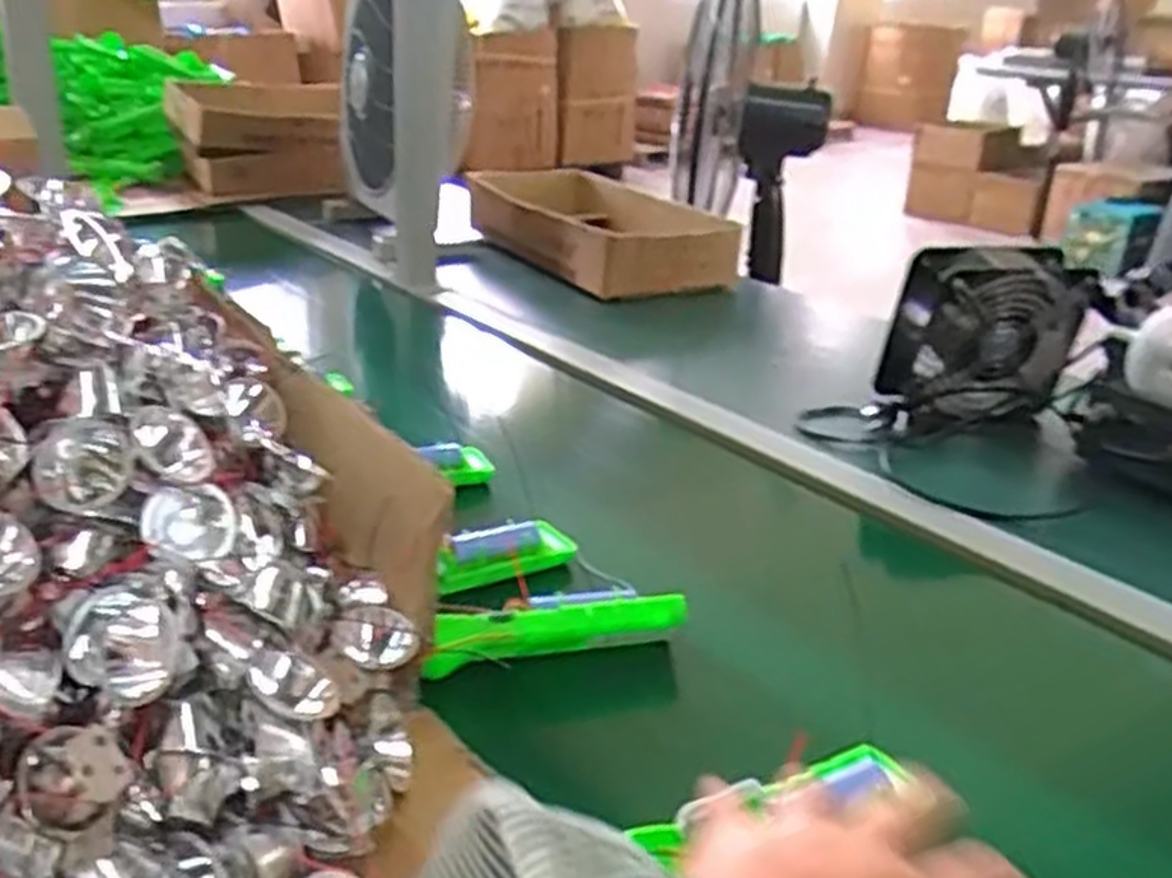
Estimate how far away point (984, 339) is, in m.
0.850
